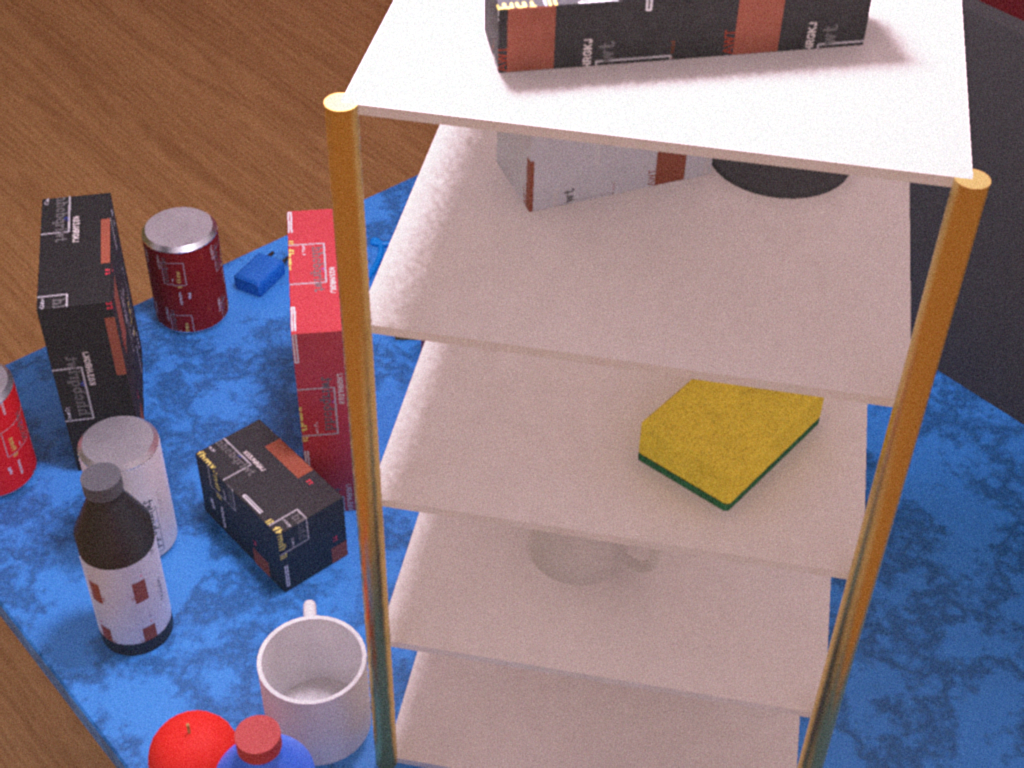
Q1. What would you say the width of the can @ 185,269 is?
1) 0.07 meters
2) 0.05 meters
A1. 1)

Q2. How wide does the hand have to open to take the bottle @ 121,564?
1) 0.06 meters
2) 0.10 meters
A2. 1)

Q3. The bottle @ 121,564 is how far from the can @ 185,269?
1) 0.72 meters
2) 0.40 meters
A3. 2)

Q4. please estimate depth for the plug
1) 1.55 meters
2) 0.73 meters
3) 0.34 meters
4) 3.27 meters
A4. 1)

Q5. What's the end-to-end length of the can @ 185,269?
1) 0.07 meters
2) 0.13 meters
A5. 2)

